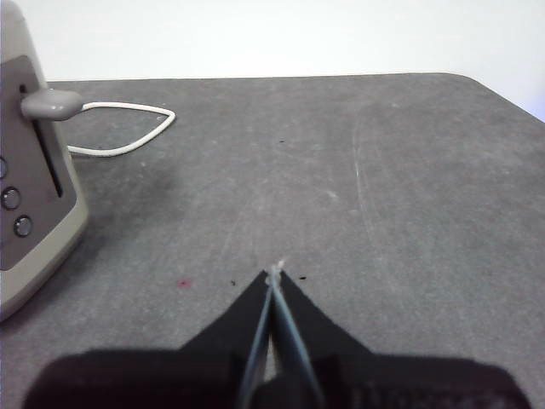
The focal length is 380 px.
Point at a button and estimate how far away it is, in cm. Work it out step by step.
Location: (10, 198)
Endpoints: (10, 187), (10, 209)
Size in the image = 209 - 187 = 22 px
True size: about 1.3 cm
Depth = focal length * true size / size in the image = 380 * 1.3 / 22 = 22.5 cm
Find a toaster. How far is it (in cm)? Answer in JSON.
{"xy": [30, 205], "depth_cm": 24.3}
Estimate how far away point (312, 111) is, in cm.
57.5
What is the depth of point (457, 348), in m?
0.240
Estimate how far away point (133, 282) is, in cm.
28.4
